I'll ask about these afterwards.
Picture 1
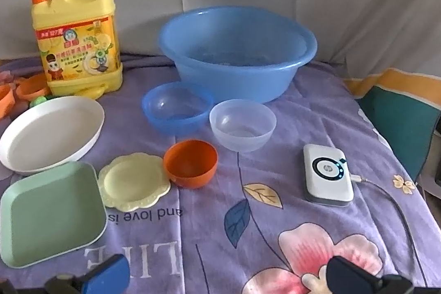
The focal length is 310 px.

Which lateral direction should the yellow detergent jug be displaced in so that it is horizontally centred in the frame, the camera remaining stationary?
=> right
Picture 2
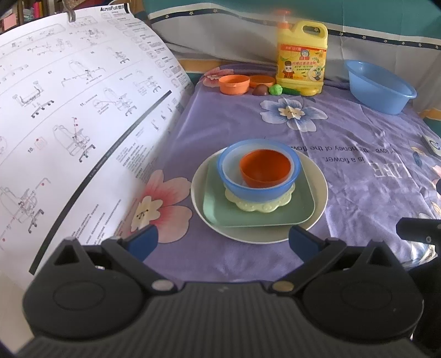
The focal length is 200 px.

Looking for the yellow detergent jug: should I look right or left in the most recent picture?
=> right
